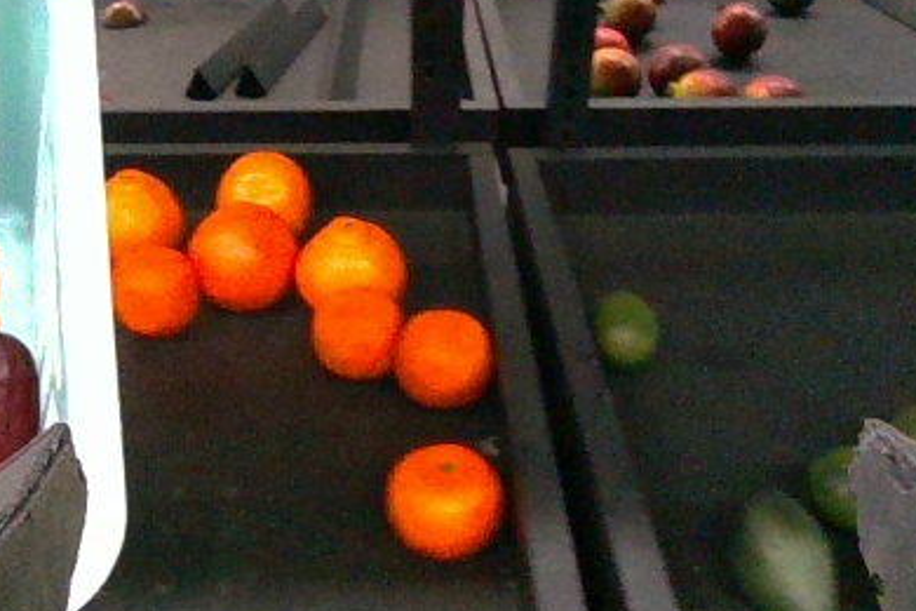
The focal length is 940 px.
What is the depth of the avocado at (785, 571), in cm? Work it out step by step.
Physical size: about 6.3 cm
Opposite edges: (754, 603), (824, 533)
Size in the image = sqrt((824 - 754)^2 + (603 - 533)^2) = 99 px
Depth = focal length * physical size / size in the image = 940 * 6.3 / 99 = 59.8 cm
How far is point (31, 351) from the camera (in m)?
0.465
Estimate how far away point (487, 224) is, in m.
0.832
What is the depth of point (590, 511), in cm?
58.7
